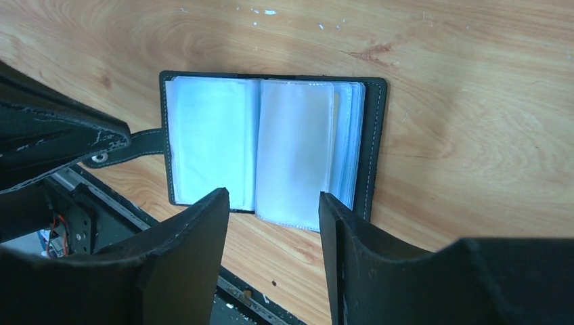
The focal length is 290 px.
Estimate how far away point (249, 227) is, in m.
0.237
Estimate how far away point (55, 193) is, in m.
0.369
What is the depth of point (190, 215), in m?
0.108
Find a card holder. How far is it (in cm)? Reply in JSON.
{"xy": [154, 141], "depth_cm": 22.0}
